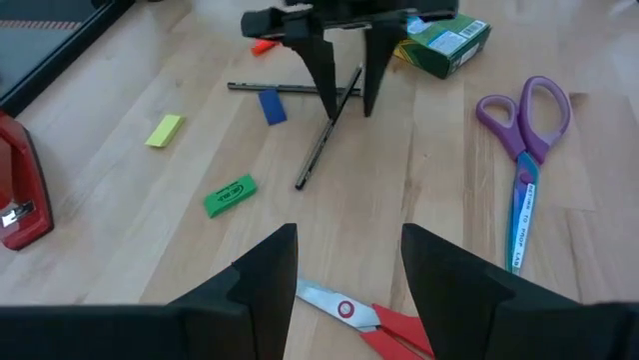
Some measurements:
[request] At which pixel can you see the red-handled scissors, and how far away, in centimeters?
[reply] (349, 310), 21.6 cm
